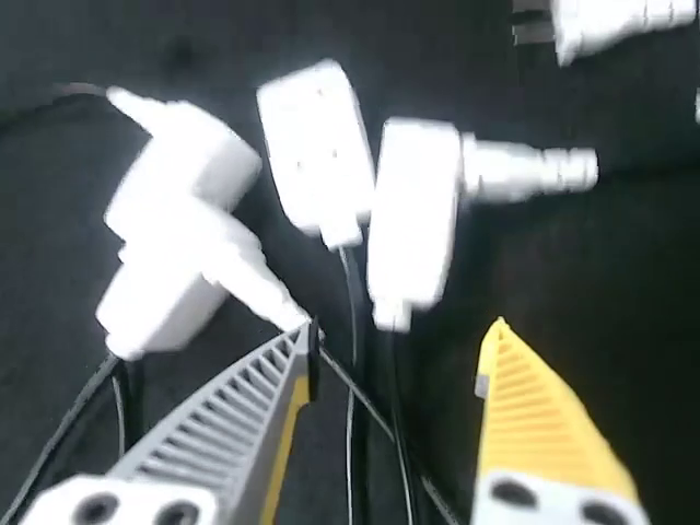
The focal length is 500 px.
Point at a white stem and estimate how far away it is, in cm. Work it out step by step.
Position in the image: (525, 168)
Endpoints: (460, 166), (597, 172)
Apparent span = sqrt((597 - 460)^2 + (172 - 166)^2) = 137 px
Actual span: about 3.8 cm
Depth = focal length * actual span / apparent span = 500 * 3.8 / 137 = 13.9 cm
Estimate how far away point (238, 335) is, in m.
0.168
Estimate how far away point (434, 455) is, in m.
0.143
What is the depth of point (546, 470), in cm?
7.8
